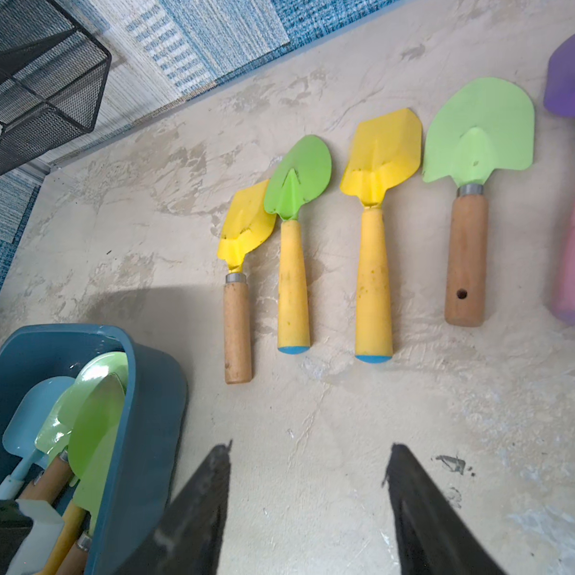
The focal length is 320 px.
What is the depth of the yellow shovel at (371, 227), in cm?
25.8
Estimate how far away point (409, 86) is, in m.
0.295
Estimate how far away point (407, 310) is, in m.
0.233
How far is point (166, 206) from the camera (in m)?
0.420
